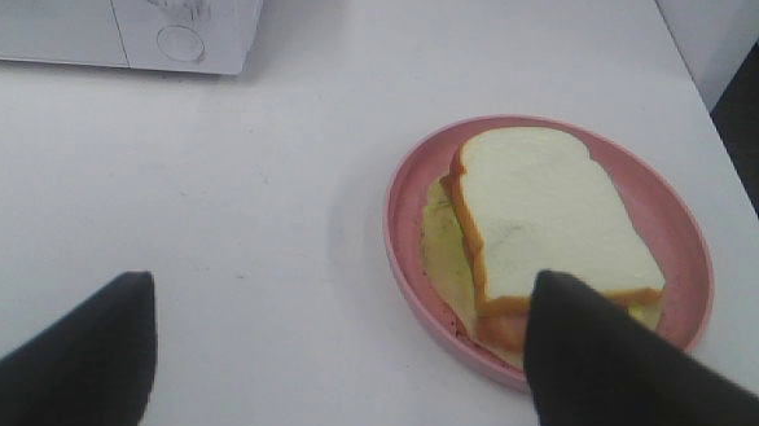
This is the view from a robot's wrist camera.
Q: Sweeping across the image from its left edge, which of the sandwich or the round button @ <179, 42> would the gripper draw level with first?
A: The round button
Q: If the round button @ <179, 42> tows the sandwich behind it, which way is the pair heading in the image, left or right?
A: Left
Q: If the pink dish @ <662, 219> were pushed directly away from the centre of the photo, which way would it move in the image, left or right?
A: Right
